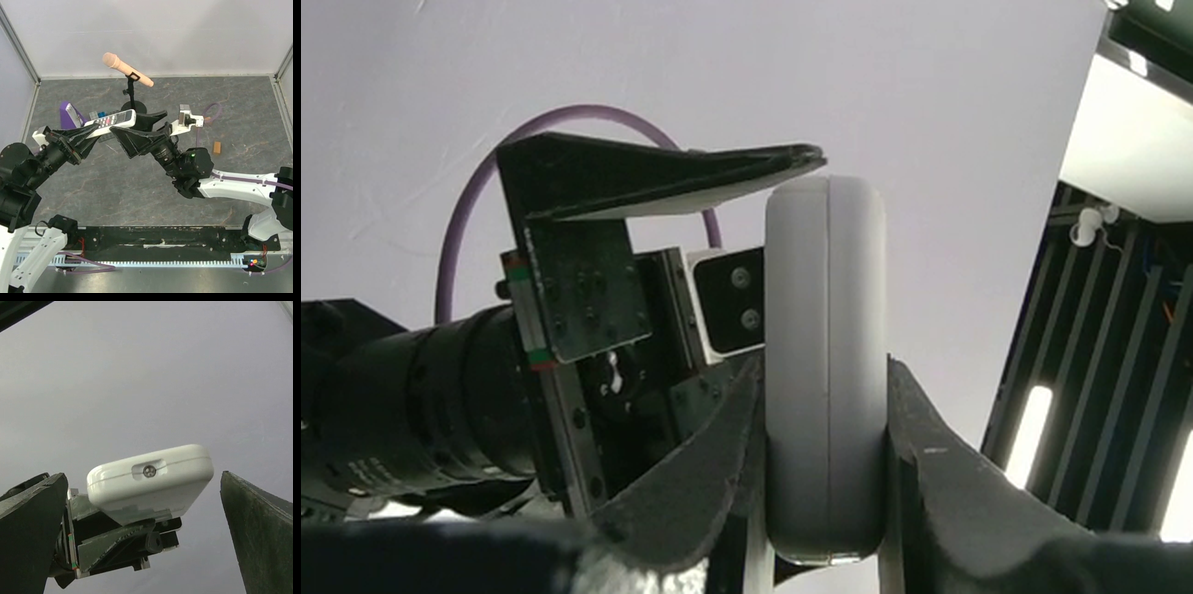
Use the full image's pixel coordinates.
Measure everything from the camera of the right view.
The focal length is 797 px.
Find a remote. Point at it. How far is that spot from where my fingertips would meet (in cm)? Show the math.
Where the fingertips would meet: pixel (826, 373), depth: about 14.9 cm
Remote: pixel (823, 359), depth: about 10.1 cm
Ahead = object depth - fingertip depth = 10.1 - 14.9 = -4.8 cm
Right of the fingertips: about 0.0 cm
Down from the fingertips: about -0.8 cm
Total distance = sqrt(ahead^2 + right^2 + down^2) = sqrt((-4.8)^2 + 0.0^2 + (-0.8)^2) = 4.9 cm
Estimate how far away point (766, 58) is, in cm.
91.2
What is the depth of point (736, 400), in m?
0.127
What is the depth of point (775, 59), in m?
0.915
